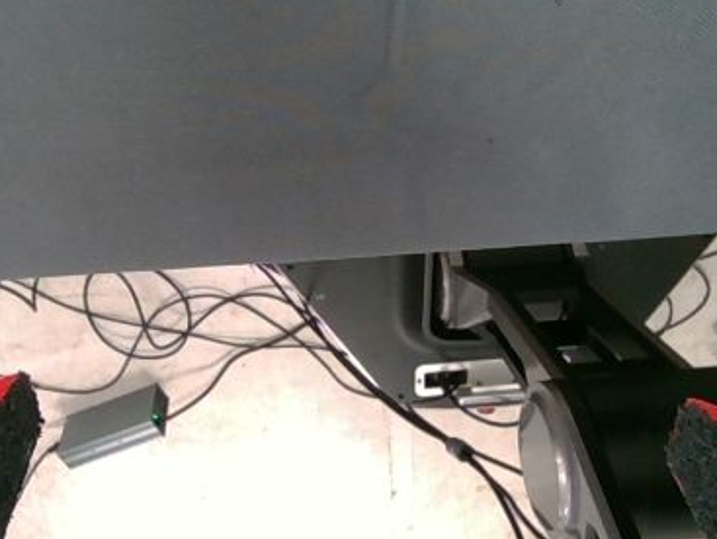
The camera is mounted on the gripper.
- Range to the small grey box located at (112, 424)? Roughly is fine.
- Roughly 1392 millimetres
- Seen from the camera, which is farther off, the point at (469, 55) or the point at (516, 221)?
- The point at (516, 221)
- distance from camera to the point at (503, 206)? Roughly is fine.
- Roughly 255 millimetres
